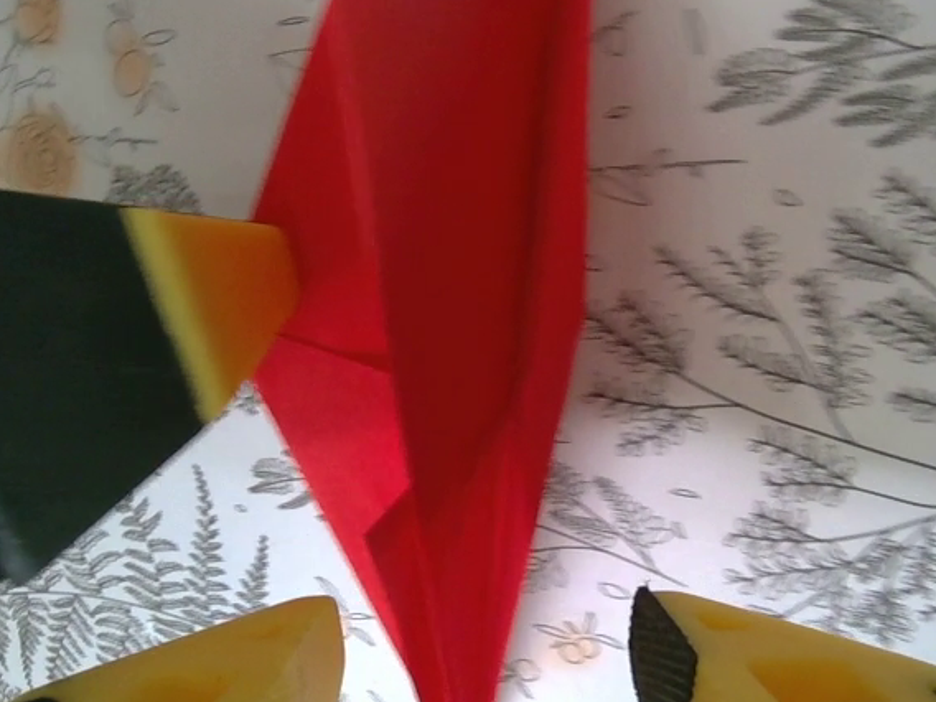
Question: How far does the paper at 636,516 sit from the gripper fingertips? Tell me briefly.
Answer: Estimated at 5.4cm.

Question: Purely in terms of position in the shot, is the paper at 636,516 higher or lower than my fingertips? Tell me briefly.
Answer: In the shot, the paper at 636,516 appears higher than the fingertips.

